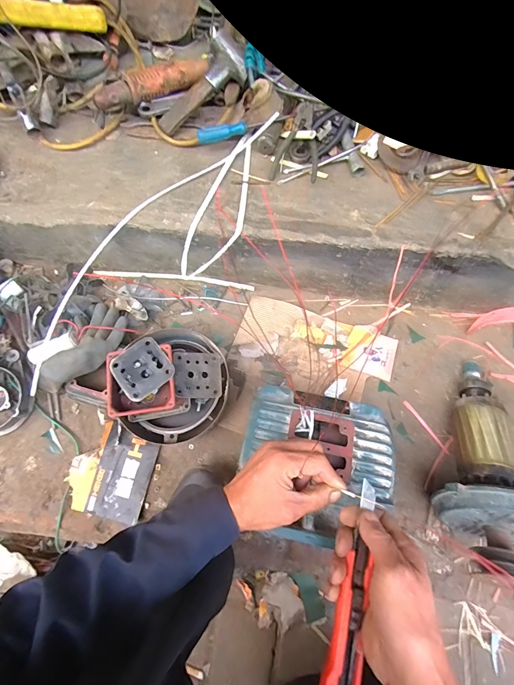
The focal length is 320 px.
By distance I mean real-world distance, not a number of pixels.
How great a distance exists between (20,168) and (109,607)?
0.725m

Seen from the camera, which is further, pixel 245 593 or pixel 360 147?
pixel 245 593

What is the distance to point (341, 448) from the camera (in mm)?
415

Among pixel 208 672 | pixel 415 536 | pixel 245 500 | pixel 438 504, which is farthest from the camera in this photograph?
pixel 208 672

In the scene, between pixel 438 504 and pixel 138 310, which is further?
pixel 138 310

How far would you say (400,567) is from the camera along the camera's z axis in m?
0.271

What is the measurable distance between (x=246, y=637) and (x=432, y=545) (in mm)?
407

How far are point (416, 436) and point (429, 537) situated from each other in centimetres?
16.4

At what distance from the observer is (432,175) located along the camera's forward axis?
0.588 m

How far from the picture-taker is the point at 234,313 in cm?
68.7

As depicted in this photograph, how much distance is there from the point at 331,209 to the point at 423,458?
0.479 m

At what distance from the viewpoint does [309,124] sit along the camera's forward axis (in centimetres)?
57.1

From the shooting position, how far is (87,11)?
59.1 cm

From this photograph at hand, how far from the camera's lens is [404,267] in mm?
591

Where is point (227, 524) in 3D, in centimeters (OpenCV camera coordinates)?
(-3.1, 19.7, 35.1)

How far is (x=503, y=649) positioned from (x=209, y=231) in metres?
0.980

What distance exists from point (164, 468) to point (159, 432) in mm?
89

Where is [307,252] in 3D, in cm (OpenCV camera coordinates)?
(9.0, -16.2, 58.1)

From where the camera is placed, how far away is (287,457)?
0.336m

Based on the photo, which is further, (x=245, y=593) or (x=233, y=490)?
(x=245, y=593)

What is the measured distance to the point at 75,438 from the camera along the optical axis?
24.40 inches

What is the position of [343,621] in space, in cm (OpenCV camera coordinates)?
(7.9, 25.6, 29.7)

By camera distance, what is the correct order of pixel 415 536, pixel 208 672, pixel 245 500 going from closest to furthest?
1. pixel 245 500
2. pixel 415 536
3. pixel 208 672
